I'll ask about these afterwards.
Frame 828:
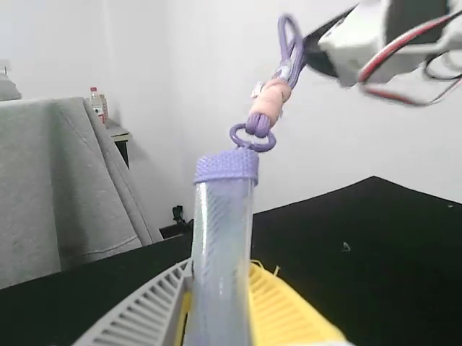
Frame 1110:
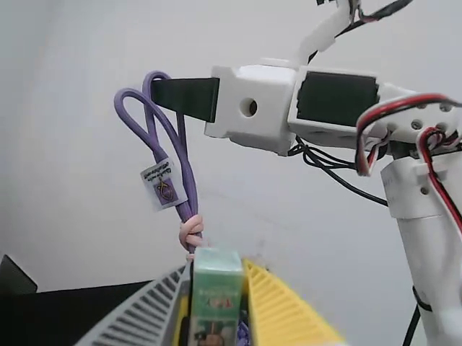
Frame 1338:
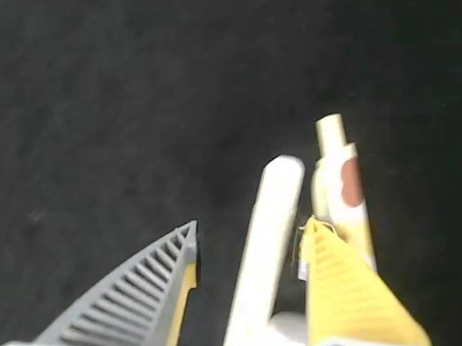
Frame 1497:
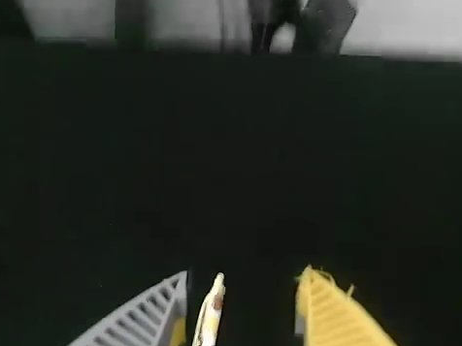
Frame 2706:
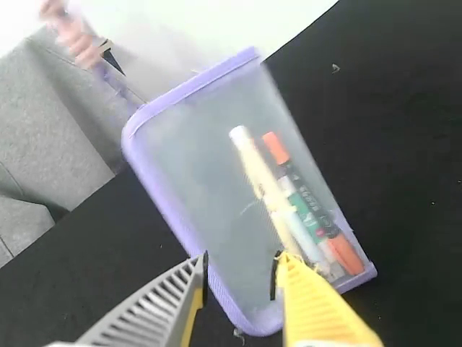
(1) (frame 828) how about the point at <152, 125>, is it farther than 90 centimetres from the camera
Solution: Yes
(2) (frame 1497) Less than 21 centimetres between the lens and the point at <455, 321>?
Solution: No
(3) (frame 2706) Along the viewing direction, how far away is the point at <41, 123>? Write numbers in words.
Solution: Sixty-two centimetres
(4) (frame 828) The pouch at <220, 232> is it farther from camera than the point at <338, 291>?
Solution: No
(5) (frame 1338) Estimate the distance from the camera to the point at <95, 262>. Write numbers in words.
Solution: Sixteen centimetres
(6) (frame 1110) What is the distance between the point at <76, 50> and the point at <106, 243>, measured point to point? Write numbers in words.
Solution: Seventy-six centimetres
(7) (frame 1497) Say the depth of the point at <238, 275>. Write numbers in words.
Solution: Thirty-four centimetres
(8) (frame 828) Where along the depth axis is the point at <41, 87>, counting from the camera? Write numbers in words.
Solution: One hundred seventy-six centimetres
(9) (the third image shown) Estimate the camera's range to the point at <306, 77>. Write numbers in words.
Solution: Fourteen centimetres
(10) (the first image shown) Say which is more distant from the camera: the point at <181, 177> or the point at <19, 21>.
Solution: The point at <181, 177>
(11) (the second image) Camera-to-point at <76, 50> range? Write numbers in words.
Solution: One hundred twenty-nine centimetres
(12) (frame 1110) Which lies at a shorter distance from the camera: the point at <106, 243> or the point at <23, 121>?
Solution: The point at <106, 243>
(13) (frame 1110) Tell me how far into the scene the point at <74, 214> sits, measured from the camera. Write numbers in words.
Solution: One hundred twenty-two centimetres
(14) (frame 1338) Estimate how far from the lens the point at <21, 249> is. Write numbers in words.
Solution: Sixteen centimetres
